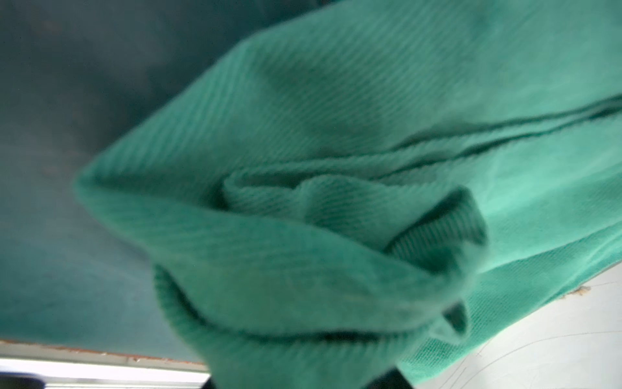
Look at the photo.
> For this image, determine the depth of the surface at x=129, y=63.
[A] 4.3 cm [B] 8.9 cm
A
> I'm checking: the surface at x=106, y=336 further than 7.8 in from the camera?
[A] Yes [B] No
B
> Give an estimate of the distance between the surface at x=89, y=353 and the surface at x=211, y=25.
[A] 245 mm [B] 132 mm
B
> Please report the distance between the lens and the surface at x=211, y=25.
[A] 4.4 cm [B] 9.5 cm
A
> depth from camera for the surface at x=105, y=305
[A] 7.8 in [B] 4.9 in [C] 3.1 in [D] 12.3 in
C
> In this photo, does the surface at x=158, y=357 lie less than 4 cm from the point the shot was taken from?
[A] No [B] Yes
A
